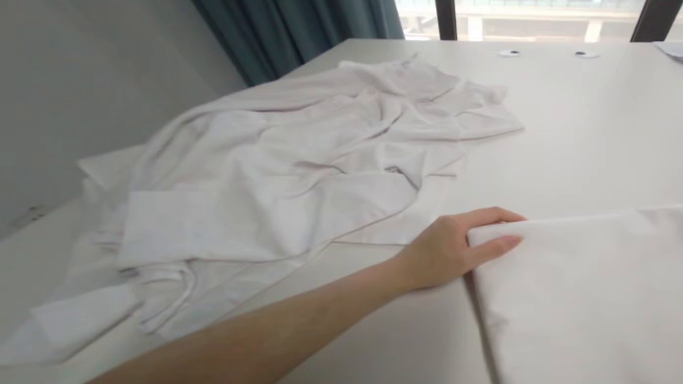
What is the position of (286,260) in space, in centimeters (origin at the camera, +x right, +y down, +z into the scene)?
(-4.9, 9.0, 34.7)

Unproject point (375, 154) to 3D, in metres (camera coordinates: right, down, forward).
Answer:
(0.042, -0.063, 0.416)

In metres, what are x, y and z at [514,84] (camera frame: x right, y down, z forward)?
(0.329, -0.297, 0.561)

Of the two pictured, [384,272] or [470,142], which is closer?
[384,272]

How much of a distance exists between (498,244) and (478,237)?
2.2cm

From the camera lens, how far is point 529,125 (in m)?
0.440

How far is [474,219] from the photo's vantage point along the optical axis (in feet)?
0.804

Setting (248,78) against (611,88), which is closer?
(611,88)

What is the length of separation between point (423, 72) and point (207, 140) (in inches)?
13.96

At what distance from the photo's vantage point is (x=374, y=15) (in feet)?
3.737

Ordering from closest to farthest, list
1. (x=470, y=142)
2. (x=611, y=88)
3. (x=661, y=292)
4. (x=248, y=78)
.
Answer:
1. (x=661, y=292)
2. (x=470, y=142)
3. (x=611, y=88)
4. (x=248, y=78)

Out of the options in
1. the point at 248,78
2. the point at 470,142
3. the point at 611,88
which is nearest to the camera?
the point at 470,142

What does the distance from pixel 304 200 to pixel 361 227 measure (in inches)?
3.21

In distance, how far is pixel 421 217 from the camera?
34.5 cm

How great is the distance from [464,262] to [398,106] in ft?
1.253

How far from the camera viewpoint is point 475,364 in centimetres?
20.4

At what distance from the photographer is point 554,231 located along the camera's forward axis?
229 mm

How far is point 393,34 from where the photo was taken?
119.4 centimetres

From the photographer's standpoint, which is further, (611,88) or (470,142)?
(611,88)

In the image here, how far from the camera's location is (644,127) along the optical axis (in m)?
0.363

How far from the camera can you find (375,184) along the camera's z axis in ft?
1.260

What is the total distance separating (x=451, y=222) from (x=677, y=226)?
0.214 m

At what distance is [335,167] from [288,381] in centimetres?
28.6
